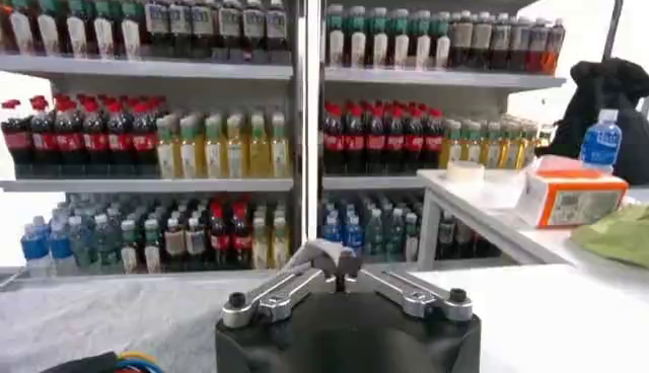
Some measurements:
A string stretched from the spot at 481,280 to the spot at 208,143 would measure ninety-one centimetres.
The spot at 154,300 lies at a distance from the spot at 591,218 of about seventy centimetres.
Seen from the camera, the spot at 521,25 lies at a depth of one hundred fifteen centimetres.
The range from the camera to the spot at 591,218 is sixty centimetres.
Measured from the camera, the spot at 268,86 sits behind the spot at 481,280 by ninety-seven centimetres.
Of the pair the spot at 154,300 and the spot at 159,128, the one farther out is the spot at 159,128.
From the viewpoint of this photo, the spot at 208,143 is one hundred eight centimetres away.
